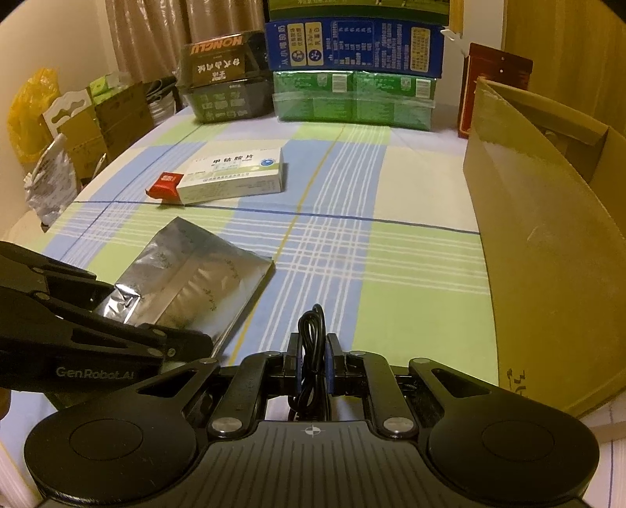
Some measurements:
Query: From where the camera sits, does the surface at (420,392) lie nearer than the surface at (178,276)?
Result: yes
Query: Hey, which is nearer the camera, the surface at (165,208) or the surface at (351,291)?
Result: surface at (351,291)
Query: Measure how far the surface at (420,392) and the surface at (351,291) are from each other. Give it in cm. A rough figure will do. Just the number.
Result: 15
Query: Work out whether the surface at (418,377) or the surface at (220,317) is the more distant one.
Result: surface at (220,317)
Query: Tell me the distance from the viewpoint to the surface at (353,294). Give it in cm. A rough figure will do. Just the number.
Result: 22
Query: How far off is the surface at (418,377) from the surface at (178,276), in cm? A rough figure will do. Just the number.
Result: 15
Query: How much distance lies between the surface at (165,208) and the surface at (353,294), point to point, in cm? A rough figure will do. Just the number.
Result: 25
